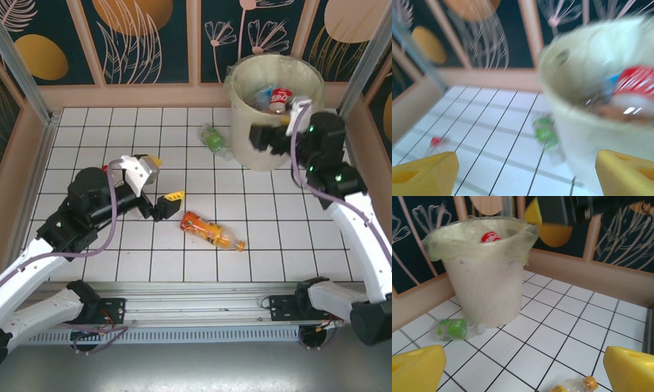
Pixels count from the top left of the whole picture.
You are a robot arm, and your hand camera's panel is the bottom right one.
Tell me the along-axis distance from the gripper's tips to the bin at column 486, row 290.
About 33.6cm.
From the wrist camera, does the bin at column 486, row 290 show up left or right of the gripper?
Left.
